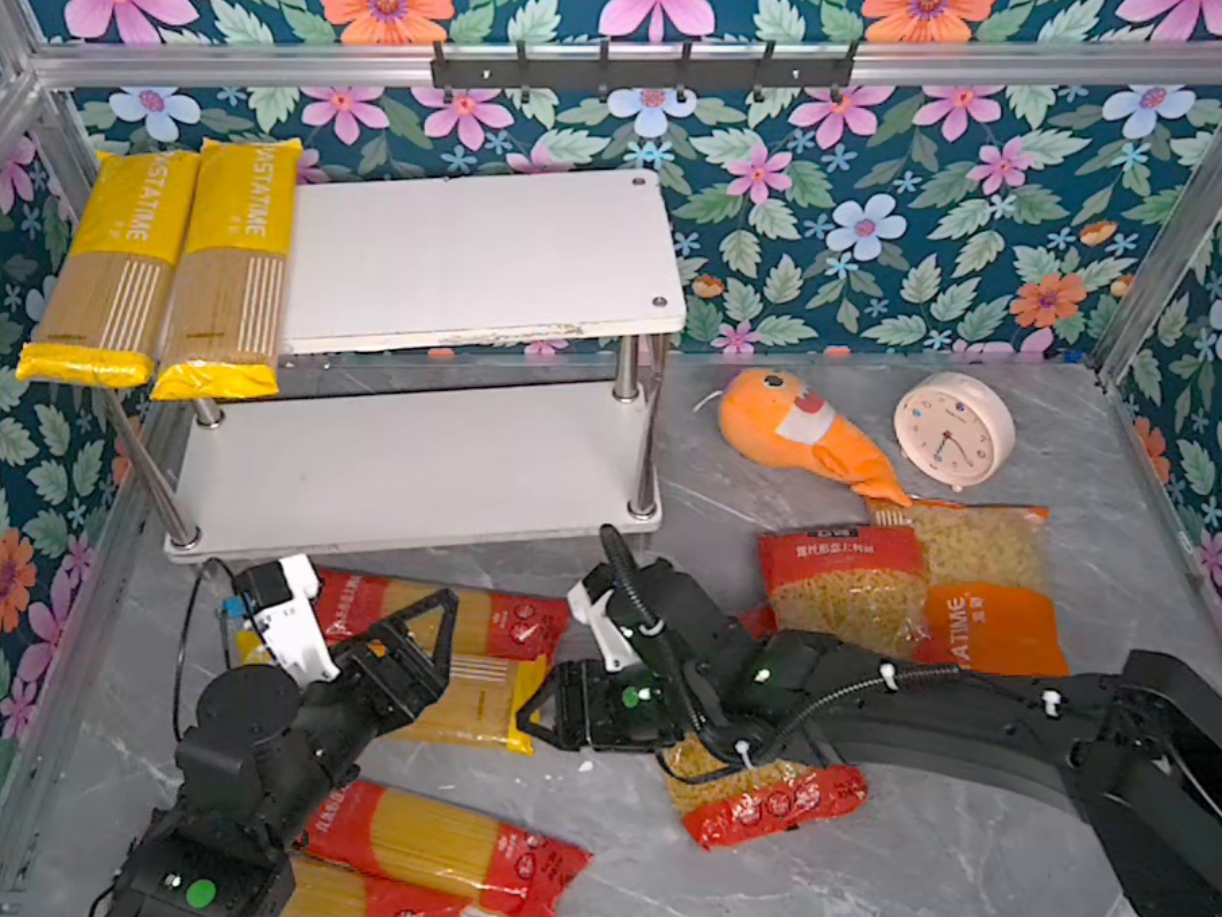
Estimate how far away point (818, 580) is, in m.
0.97
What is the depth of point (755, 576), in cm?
103.3
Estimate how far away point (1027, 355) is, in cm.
126.0
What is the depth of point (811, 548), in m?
0.99
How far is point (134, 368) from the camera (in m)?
0.73
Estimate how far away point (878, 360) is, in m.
1.25
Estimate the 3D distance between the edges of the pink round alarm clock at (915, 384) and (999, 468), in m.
0.12
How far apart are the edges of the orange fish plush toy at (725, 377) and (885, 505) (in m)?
0.22
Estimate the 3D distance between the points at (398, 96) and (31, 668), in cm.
69.2
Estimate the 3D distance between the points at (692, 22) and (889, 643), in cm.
61.9
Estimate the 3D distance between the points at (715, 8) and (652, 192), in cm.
19.5
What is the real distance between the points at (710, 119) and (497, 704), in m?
0.62
